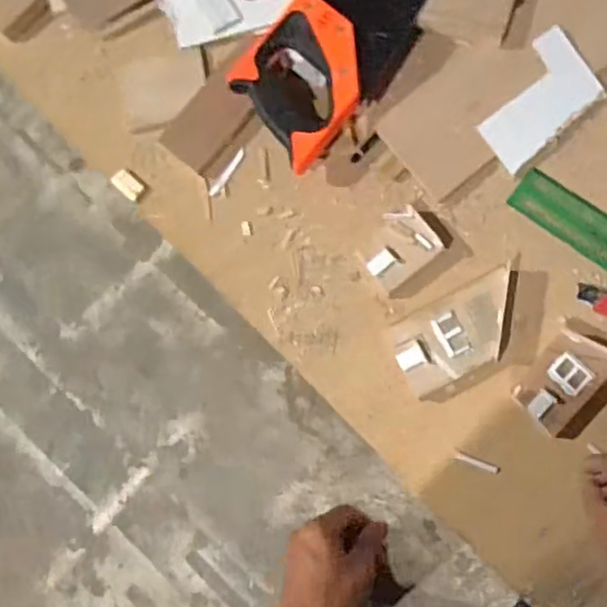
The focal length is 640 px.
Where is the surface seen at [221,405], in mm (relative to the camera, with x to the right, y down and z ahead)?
(-173, 236, 1485)

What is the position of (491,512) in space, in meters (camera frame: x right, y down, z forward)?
(0.181, 0.202, 0.579)

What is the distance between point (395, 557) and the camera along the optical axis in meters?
1.30

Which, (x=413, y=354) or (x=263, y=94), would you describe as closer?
(x=413, y=354)

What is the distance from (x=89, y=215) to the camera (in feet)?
5.40

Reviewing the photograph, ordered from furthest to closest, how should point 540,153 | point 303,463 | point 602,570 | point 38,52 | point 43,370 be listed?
point 43,370 → point 303,463 → point 38,52 → point 540,153 → point 602,570

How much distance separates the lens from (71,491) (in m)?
1.51

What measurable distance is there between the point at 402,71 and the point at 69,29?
35.3cm

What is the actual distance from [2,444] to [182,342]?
17.75 inches

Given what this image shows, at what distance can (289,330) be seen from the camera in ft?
2.14

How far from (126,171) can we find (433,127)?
313 mm

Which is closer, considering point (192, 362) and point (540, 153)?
point (540, 153)

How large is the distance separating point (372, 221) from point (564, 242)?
193mm

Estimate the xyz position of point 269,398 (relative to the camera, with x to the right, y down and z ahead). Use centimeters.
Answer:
(-6.8, 21.8, 146.0)

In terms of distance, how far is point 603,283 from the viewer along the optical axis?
594 millimetres

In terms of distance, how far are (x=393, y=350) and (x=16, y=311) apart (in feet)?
4.06

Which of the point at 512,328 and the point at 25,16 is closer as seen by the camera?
the point at 512,328

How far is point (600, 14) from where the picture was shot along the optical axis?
649mm

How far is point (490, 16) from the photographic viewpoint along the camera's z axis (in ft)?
2.25

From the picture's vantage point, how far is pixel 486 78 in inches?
25.97

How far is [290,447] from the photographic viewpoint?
4.662 feet

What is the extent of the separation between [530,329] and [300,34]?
0.37 m

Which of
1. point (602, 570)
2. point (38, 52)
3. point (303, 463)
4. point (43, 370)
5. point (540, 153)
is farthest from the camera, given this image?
point (43, 370)
